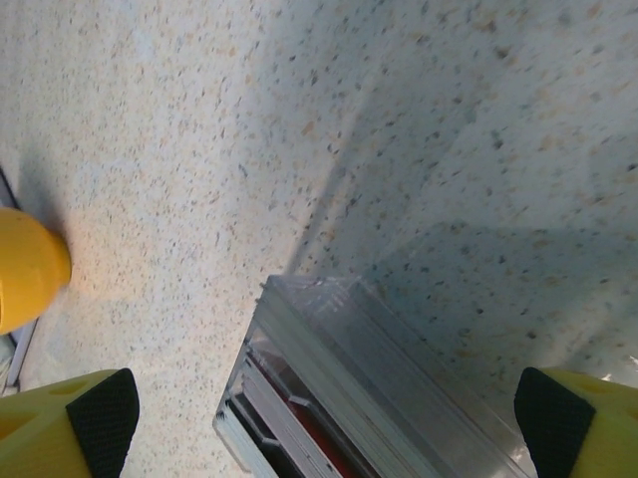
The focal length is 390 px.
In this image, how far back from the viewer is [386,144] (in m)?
0.148

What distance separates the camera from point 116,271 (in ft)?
0.977

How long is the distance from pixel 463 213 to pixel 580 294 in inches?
1.69

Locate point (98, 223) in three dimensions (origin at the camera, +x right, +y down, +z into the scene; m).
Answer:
(-0.175, -0.015, 0.304)

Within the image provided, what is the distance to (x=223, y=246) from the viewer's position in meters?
0.215

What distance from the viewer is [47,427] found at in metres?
0.066

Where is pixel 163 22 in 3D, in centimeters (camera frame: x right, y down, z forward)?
(-8.8, -12.4, 21.7)

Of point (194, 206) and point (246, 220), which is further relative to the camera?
point (194, 206)

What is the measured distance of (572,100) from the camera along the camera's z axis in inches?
4.37

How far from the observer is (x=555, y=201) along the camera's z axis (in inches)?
4.62

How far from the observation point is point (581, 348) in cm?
11.9

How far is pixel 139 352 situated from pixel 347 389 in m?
0.237

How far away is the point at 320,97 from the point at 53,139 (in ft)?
0.941

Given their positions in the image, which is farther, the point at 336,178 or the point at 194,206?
the point at 194,206

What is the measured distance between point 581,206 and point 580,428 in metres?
0.068

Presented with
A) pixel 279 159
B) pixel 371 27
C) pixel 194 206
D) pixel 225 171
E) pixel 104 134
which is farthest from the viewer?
pixel 104 134

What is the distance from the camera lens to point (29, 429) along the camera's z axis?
6.4cm

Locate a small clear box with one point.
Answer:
(399, 369)
